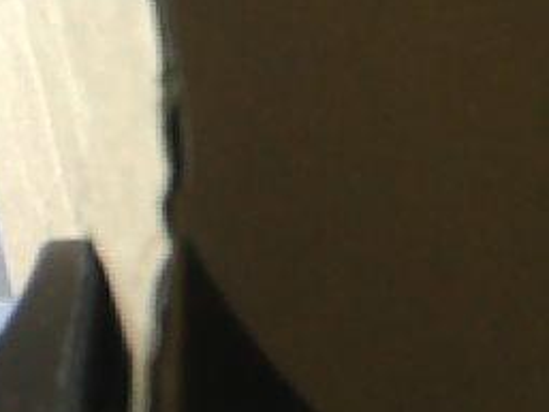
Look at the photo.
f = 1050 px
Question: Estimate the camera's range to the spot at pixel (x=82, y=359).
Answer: I'd estimate 9.1 cm.

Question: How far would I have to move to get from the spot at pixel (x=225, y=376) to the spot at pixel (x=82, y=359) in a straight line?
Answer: Looks like 1.2 cm.

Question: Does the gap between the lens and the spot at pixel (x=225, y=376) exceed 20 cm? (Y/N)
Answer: N.

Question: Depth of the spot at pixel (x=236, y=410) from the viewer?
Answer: The spot at pixel (x=236, y=410) sits about 8.5 cm away.

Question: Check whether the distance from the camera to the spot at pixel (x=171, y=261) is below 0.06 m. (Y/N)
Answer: N.

